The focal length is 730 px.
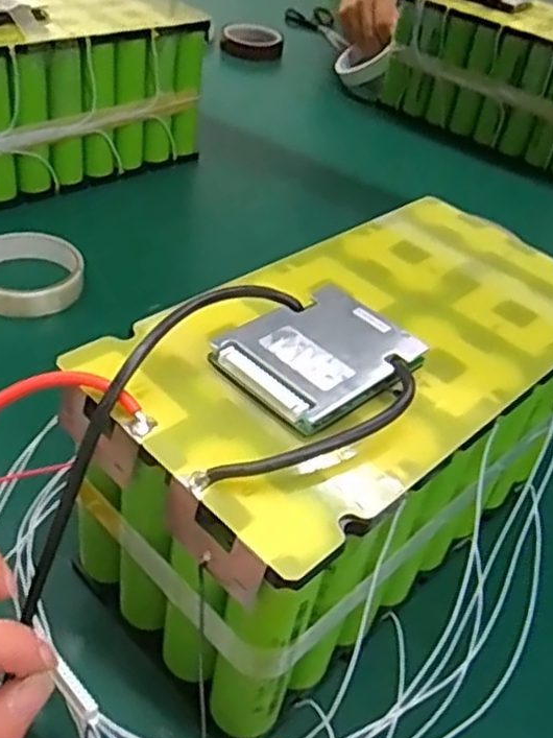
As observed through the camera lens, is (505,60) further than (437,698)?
Yes

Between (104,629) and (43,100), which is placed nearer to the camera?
(104,629)

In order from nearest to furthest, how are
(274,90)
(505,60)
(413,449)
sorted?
(413,449) → (505,60) → (274,90)

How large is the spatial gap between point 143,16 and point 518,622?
59.2 centimetres

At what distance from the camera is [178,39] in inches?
26.66

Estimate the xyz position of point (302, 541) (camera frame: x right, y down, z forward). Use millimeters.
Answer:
(9, 59, 254)

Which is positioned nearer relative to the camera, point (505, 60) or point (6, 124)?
point (6, 124)

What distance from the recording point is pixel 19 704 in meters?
0.254

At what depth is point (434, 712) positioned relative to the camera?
347 millimetres

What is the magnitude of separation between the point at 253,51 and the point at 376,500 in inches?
36.03

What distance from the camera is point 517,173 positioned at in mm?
872

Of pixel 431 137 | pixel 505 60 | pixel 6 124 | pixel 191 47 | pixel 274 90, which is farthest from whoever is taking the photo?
pixel 274 90

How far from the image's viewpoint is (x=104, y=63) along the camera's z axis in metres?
0.643

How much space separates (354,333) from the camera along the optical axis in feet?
1.087

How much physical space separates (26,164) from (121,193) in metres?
0.100

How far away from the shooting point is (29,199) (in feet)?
2.198

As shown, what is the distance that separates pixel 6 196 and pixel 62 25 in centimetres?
15.5

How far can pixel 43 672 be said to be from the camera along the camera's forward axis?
261 millimetres

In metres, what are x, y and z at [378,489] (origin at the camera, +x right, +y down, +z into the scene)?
(0.038, 0.045, 0.276)

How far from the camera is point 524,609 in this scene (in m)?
0.387

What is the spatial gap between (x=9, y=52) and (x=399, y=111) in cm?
51.7

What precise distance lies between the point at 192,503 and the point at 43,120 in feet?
1.579

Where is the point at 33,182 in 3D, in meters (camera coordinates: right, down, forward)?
(-0.221, -0.171, 0.663)
